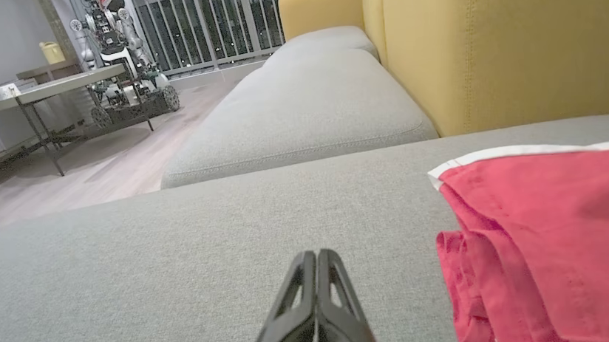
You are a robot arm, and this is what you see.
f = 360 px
Say the depth of the surface at (x=84, y=220). No need to be exact. Answer: around 49 centimeters
Say whether the surface at (x=13, y=10) sits closer to the lens than the surface at (x=425, y=214) does. Return a boolean. Answer: false
Please tell me the depth of the surface at (x=296, y=21) as seen from the camera. No need to be exact. Answer: around 293 centimeters
how far away is the surface at (x=392, y=160) from the camera in this shot
No need to be exact. Answer: around 44 centimeters
Report the depth value at the surface at (x=1, y=100). No need to be exact. Answer: around 208 centimeters
